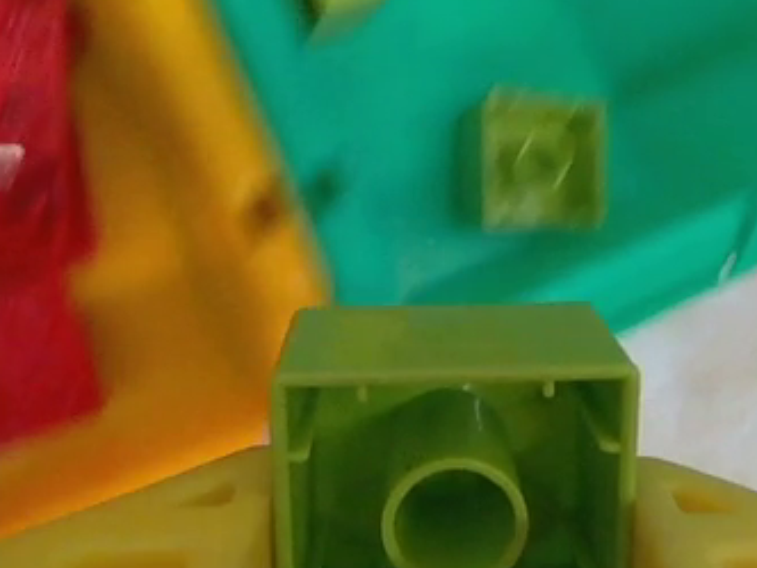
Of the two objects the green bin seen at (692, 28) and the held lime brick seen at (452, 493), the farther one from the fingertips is the green bin.
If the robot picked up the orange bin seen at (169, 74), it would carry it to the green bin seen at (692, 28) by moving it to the right in the frame.
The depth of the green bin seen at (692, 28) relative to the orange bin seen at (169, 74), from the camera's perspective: farther.
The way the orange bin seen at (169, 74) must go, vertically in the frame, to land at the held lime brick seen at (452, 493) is down.
